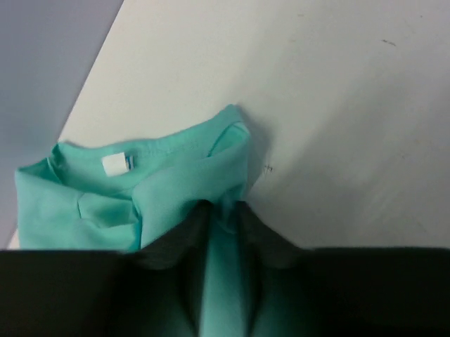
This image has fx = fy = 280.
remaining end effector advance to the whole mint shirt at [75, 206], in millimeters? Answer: The whole mint shirt at [75, 206] is 18 millimeters ahead.
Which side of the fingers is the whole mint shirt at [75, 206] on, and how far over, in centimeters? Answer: Should be 9.7 centimeters left.
